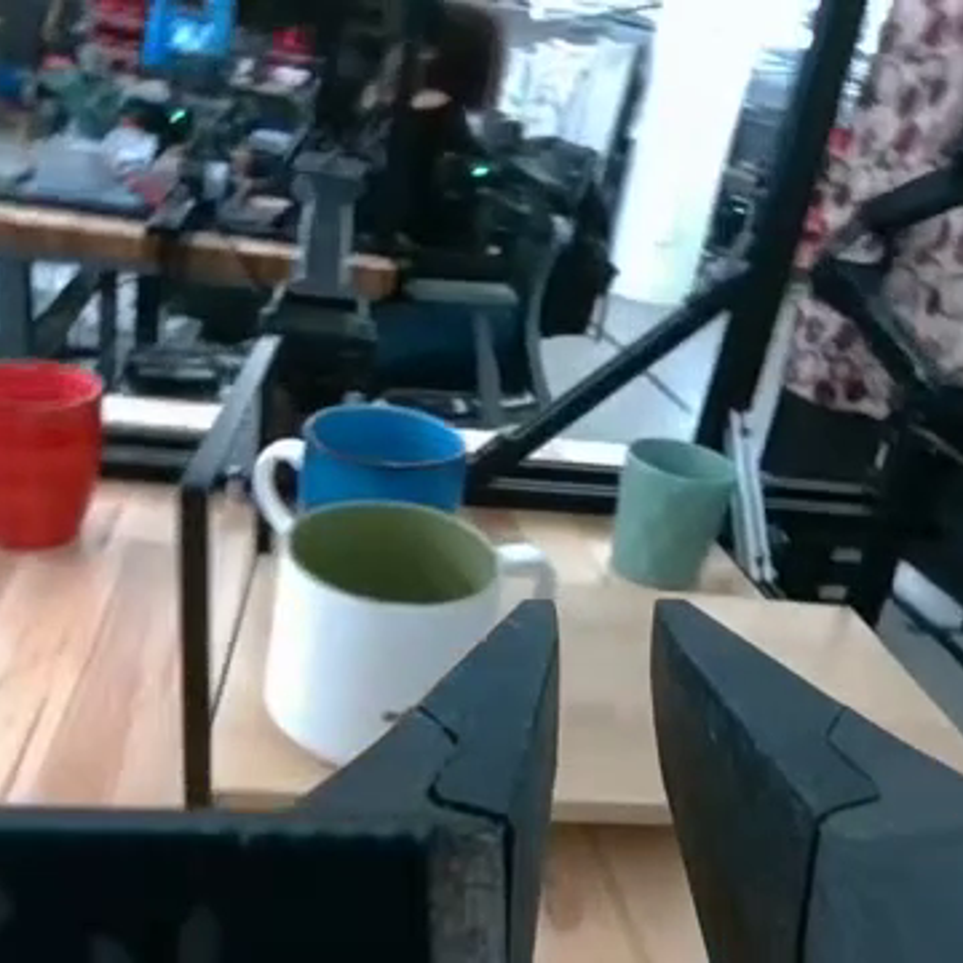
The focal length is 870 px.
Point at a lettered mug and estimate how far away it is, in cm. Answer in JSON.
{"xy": [378, 571], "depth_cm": 41.3}
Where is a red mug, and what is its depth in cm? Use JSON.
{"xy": [22, 415], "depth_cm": 52.0}
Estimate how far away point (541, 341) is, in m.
2.040
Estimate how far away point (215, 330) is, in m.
2.814
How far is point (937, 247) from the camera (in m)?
2.634
